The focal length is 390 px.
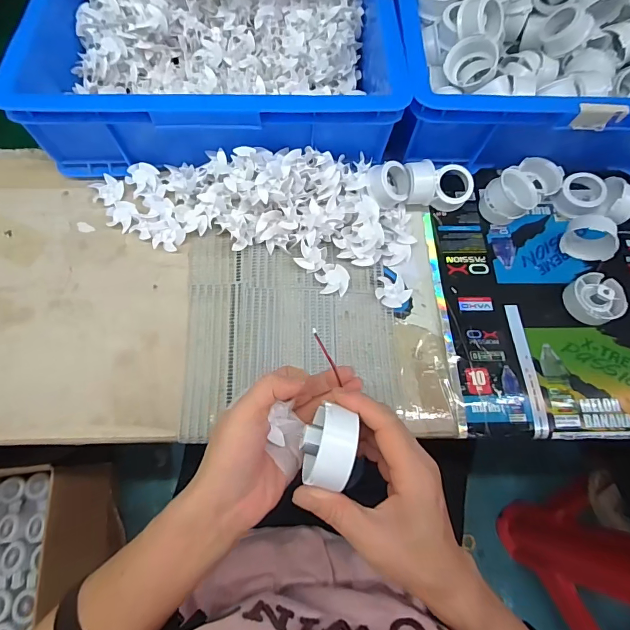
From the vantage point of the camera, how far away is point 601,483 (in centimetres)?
89.3

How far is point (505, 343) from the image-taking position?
43.5cm

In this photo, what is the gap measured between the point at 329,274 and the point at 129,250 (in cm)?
23.3

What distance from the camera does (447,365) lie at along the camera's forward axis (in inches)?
16.65

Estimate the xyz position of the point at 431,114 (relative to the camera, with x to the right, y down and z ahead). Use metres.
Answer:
(0.122, -0.213, 0.399)

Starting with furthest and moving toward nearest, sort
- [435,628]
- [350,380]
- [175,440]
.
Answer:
1. [175,440]
2. [350,380]
3. [435,628]

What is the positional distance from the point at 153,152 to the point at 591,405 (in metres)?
0.555

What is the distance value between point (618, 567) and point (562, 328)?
1.971 feet

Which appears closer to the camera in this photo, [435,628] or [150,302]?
[435,628]

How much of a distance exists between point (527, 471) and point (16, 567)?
1.148 meters

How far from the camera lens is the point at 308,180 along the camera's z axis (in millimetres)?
436

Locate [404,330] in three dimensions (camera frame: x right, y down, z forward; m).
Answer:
(0.096, 0.014, 0.436)

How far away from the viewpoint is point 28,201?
45.5cm

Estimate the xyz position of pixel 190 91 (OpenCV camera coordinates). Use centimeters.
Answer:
(-15.7, -28.4, 46.6)

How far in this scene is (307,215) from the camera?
44.1 centimetres

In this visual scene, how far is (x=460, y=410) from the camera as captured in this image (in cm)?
41.0

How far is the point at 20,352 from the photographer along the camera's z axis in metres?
0.401

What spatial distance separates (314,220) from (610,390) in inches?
13.92

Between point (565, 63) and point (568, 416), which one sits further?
point (565, 63)

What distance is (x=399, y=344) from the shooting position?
432 mm

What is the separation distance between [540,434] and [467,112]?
0.333 metres

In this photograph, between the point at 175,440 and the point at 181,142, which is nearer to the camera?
the point at 175,440

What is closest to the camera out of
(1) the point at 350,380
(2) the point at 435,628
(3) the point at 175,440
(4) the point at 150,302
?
(2) the point at 435,628
